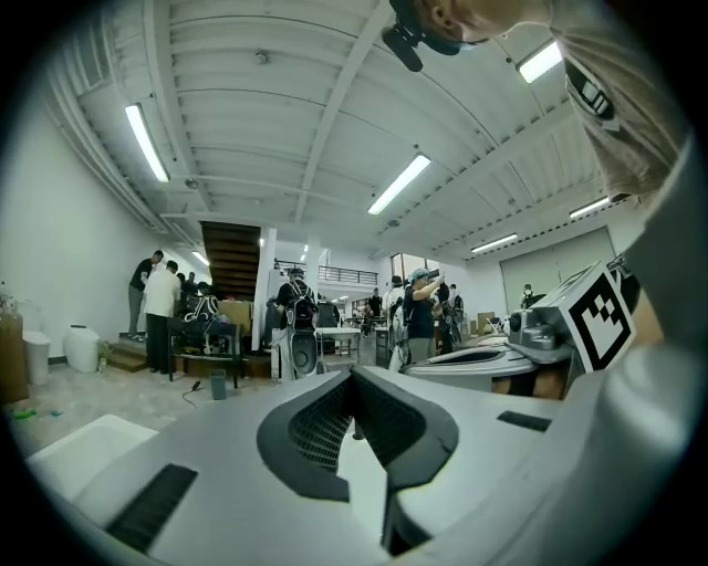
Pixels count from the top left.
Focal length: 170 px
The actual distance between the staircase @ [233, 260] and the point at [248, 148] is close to 2.70 m.
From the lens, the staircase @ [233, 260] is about 3.43 m away.
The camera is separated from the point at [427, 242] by 4.21 m.
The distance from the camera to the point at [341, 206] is 2.82 m.
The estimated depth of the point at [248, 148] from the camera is 1.51 m.
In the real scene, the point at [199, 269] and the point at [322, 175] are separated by 5.15 m, point to point.
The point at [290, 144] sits 1.57 m from the camera.
